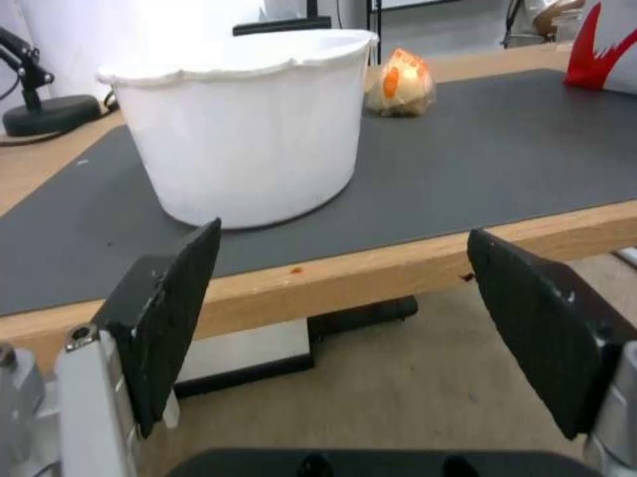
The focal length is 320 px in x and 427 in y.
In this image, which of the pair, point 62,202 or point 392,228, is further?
point 62,202

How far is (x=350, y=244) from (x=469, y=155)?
17.9 cm

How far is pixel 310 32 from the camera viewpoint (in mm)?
362

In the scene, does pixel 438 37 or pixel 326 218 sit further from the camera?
pixel 438 37

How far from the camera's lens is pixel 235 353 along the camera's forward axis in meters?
1.105

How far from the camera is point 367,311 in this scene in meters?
1.294

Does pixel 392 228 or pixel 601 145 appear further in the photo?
pixel 601 145

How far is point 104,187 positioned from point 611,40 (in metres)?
0.655

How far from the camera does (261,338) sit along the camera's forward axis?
1103 millimetres

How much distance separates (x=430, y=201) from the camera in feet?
0.897

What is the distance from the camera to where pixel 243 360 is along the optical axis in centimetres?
112.1

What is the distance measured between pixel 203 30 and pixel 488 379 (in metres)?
1.150

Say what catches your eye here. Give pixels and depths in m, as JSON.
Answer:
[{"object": "bowl", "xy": [252, 146], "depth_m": 0.226}]

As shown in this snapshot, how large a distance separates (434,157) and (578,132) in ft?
0.566

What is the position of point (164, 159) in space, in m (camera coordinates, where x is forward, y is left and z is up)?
(0.242, 0.115, 0.046)

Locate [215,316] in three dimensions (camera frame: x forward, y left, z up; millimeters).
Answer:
(217, 68, -38)

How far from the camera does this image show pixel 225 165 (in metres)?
0.231

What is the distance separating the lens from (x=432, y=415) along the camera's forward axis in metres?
1.003
